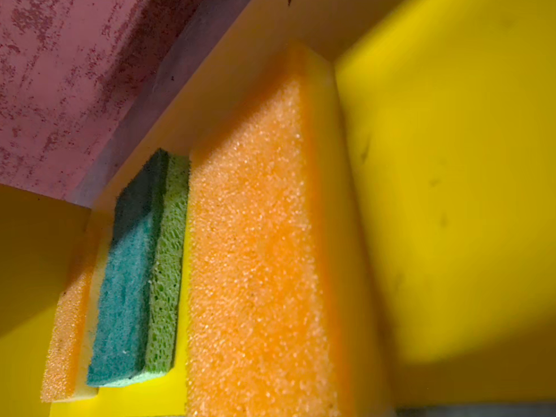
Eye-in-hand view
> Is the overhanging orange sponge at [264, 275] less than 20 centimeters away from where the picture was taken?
Yes
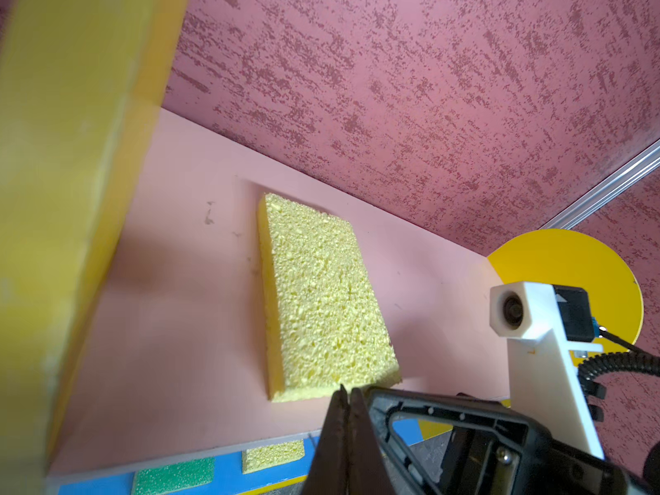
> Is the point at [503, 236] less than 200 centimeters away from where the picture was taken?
Yes
